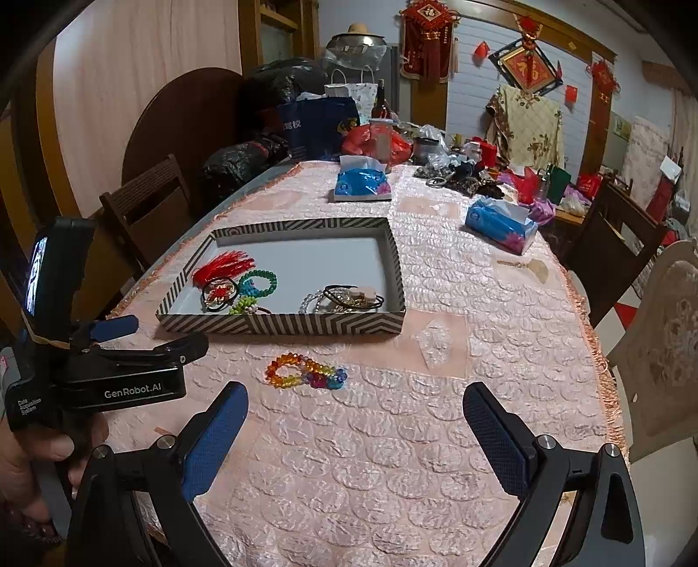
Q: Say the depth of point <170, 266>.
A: 44.7 cm
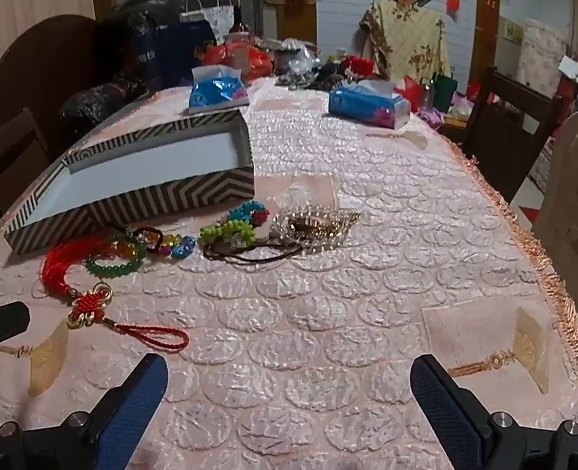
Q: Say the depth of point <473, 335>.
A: 17.0 cm
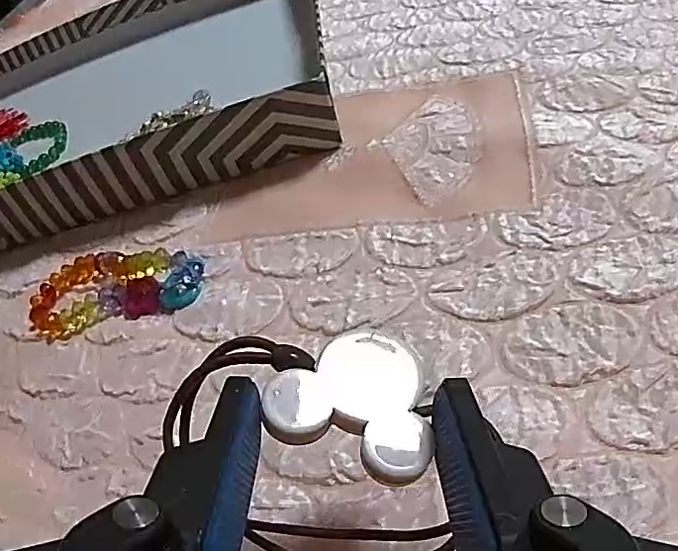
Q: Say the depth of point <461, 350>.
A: 18.5 cm
